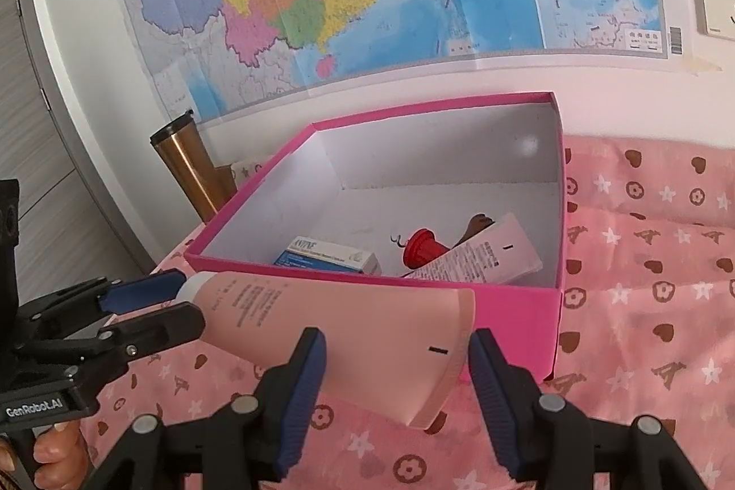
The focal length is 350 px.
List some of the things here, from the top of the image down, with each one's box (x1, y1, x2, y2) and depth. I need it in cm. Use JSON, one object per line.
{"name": "pink storage box", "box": [185, 93, 565, 379], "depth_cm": 45.1}
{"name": "brown tumbler", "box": [151, 110, 234, 222], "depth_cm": 45.6}
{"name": "red corkscrew", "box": [403, 229, 449, 270], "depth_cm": 27.9}

